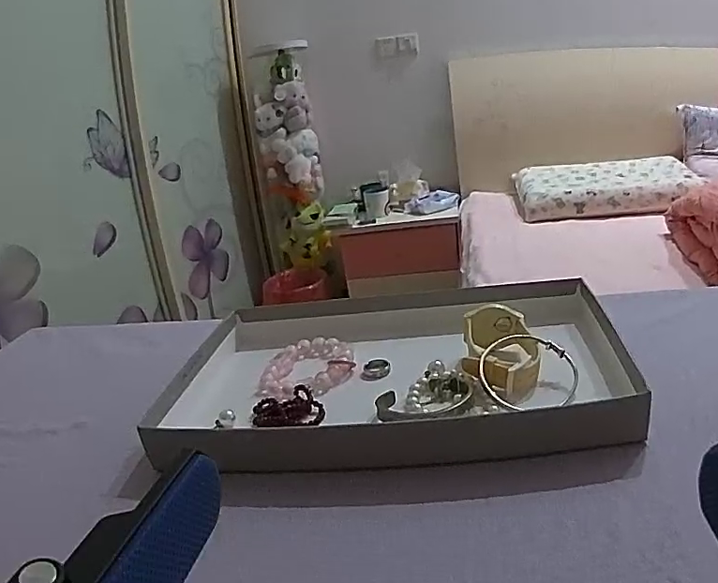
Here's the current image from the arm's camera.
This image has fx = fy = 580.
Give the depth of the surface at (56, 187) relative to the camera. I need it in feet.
4.2
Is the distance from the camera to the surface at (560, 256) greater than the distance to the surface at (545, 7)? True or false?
false
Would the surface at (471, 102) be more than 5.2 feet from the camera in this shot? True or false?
true
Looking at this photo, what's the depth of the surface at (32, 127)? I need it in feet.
3.9
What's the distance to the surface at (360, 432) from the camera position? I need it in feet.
1.1
